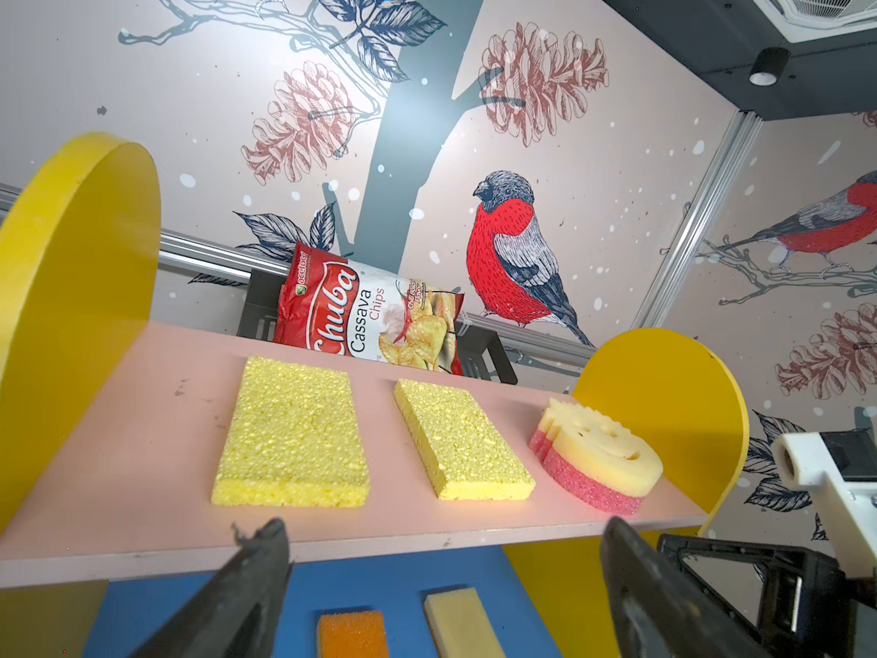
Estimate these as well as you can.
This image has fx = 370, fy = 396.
Fingertips to the yellow sponge at pixel (293, 455): how far, in cm?
about 14 cm
Find the left/right offset of the orange sponge at pixel (352, 636) relative to the tips of the gripper. Use cm.
left: 9 cm
What's the camera depth reading for the orange sponge at pixel (352, 636), in cm?
about 38 cm
quick one: wrist camera frame, up or down for the fingers to point at the orange sponge at pixel (352, 636)
down
